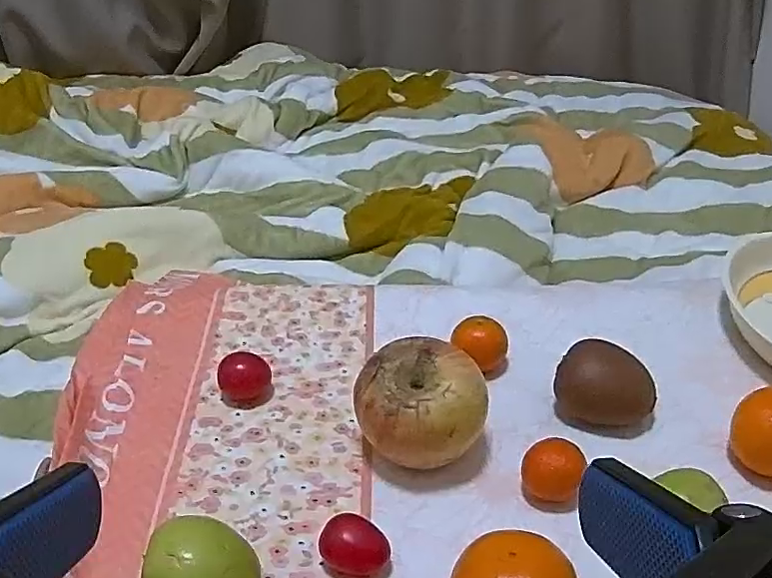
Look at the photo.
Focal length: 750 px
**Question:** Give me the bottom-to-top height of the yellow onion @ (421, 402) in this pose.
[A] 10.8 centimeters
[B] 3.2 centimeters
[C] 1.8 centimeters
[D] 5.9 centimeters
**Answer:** [D] 5.9 centimeters

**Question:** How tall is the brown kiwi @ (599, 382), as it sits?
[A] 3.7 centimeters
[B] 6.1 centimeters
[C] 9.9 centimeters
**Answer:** [A] 3.7 centimeters

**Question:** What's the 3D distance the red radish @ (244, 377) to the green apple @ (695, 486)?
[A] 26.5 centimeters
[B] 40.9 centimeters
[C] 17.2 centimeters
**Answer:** [A] 26.5 centimeters

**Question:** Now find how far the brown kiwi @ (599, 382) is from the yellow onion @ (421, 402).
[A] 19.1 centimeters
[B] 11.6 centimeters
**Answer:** [B] 11.6 centimeters

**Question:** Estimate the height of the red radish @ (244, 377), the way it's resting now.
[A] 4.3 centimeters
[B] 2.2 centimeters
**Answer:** [B] 2.2 centimeters

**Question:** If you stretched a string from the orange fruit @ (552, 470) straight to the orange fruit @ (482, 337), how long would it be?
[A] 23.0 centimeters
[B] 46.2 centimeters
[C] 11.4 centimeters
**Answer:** [C] 11.4 centimeters

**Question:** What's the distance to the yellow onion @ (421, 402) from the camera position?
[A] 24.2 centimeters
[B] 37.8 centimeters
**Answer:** [B] 37.8 centimeters

